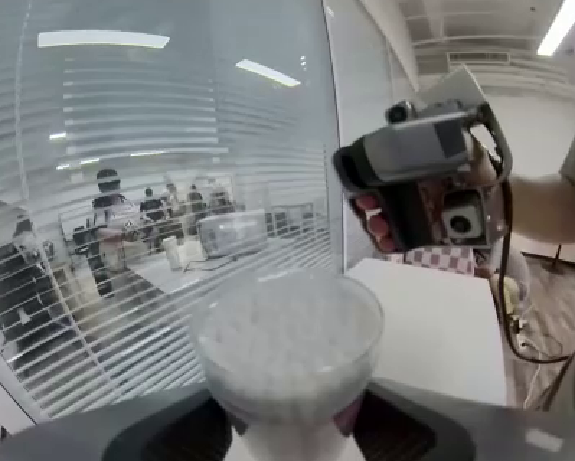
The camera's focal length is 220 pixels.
> Any idea how far the surface at 458,200 is from the surface at 296,176? Use cm. A rough figure will do.
58 cm.
> Need the camera-distance difference: the surface at 424,300 minus the surface at 190,104. Use cm. A rough figure will do.
26 cm.
> How far into the scene is the surface at 111,234, counting from the camera? Use cm. A rough figure will do.
31 cm.
